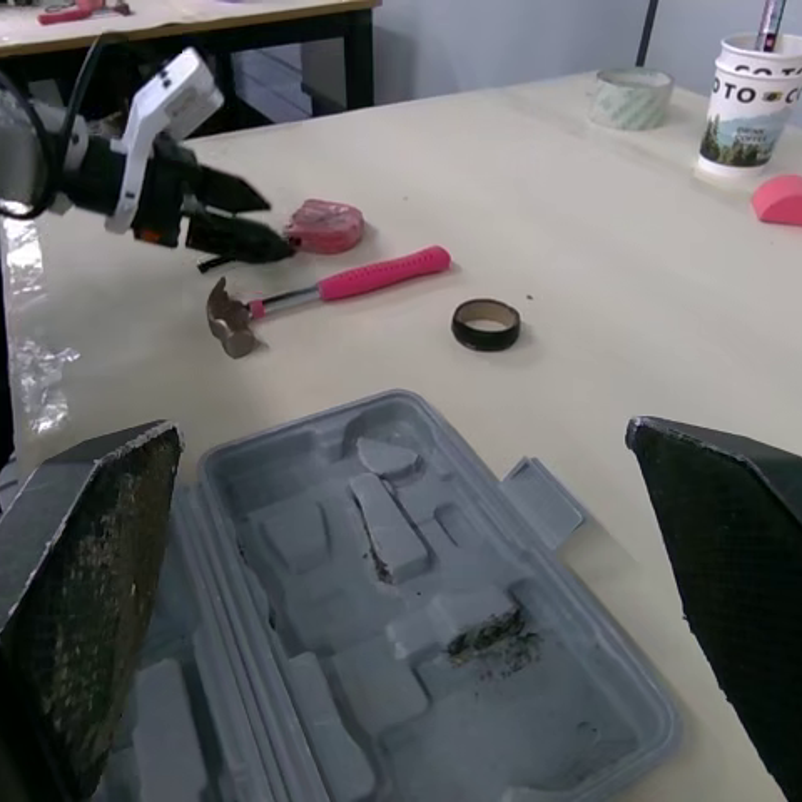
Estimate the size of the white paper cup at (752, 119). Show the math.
True size ≈ 8.3 cm
Opposite edges: (741, 175), (762, 76)
Apparent size = √((762 - 741)² + (175 - 76)²) = 101 px
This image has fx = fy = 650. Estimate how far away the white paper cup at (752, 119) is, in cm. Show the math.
Distance from the camera = focal length × true size / apparent size = 650 × 8.3 / 101 = 53.4 cm
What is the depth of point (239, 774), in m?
0.210
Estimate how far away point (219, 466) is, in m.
0.309
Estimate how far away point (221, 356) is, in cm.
40.1
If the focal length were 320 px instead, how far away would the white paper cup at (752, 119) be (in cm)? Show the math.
Distance from the camera = focal length × true size / apparent size = 320 × 8.3 / 101 = 26.3 cm
